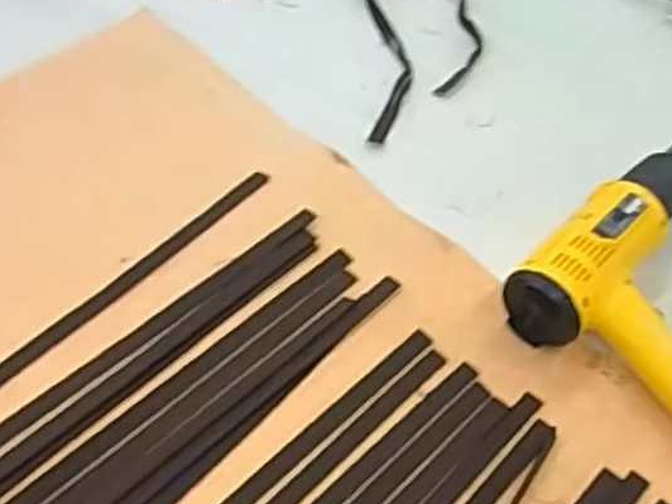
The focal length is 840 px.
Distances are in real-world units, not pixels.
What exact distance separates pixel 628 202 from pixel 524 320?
0.425 ft

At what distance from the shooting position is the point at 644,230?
660 millimetres

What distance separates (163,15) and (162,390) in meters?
0.439

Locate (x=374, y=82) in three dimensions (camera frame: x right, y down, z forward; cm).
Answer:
(3.9, -17.0, 83.8)

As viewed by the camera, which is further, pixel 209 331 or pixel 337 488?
pixel 209 331

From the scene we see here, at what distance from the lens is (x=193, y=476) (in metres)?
0.581

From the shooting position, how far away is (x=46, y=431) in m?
0.600

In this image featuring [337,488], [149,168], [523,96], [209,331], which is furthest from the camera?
[523,96]

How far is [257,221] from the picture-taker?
718 millimetres

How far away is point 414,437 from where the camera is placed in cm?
60.6

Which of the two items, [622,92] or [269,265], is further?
[622,92]

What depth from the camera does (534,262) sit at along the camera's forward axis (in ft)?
2.093

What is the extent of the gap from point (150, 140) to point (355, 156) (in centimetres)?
18.9

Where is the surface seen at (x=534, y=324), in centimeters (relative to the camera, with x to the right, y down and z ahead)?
(15.2, 5.5, 63.5)

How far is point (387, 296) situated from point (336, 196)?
11.1 cm

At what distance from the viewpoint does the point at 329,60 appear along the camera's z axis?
0.857 m

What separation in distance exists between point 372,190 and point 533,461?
27.8 cm

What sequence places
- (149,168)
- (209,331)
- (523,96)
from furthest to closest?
(523,96), (149,168), (209,331)

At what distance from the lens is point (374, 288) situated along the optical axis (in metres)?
0.684

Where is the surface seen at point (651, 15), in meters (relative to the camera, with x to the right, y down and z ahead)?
(0.357, -0.268, 0.928)

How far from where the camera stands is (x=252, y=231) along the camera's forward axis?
0.711 m

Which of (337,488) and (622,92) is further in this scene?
(622,92)

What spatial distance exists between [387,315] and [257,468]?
16.0 cm
